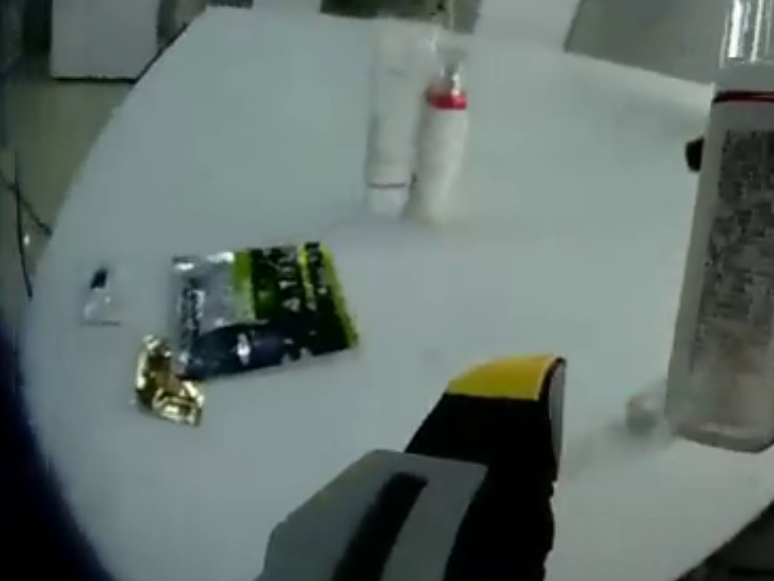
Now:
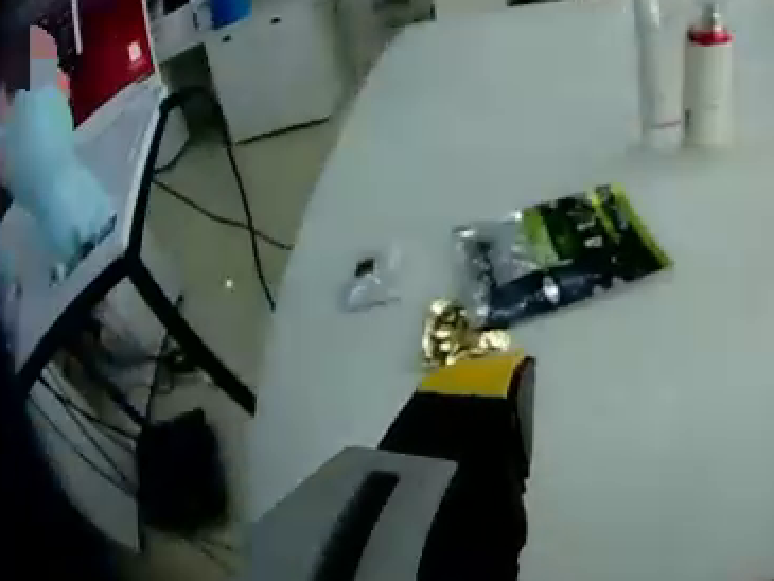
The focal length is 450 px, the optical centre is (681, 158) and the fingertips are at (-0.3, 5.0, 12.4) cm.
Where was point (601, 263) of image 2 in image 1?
[294, 329]
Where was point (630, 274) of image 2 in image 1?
[318, 348]
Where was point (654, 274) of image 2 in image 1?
[340, 352]
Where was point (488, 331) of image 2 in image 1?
[187, 381]
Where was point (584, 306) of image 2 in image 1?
[272, 373]
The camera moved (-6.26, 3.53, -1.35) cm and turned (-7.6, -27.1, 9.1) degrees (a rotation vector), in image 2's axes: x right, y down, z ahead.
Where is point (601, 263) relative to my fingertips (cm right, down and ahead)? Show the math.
In image 1: (294, 329)
Lens distortion: too large to triangulate
Estimated depth ~ 32.9 cm
Right of the camera ~ -6.0 cm
Down from the camera ~ 7.9 cm
Offset = (right, down, depth) - fingertips = (-6.0, 7.9, 32.9) - (-0.3, 5.0, 12.4) = (-5.7, 2.9, 20.5) cm
Between the fingers? no
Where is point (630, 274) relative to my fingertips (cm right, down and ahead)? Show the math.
In image 1: (318, 348)
Lens distortion: too large to triangulate
Estimated depth ~ 32.0 cm
Right of the camera ~ -3.7 cm
Down from the camera ~ 8.5 cm
Offset = (right, down, depth) - fingertips = (-3.7, 8.5, 32.0) - (-0.3, 5.0, 12.4) = (-3.4, 3.5, 19.6) cm
Between the fingers? no
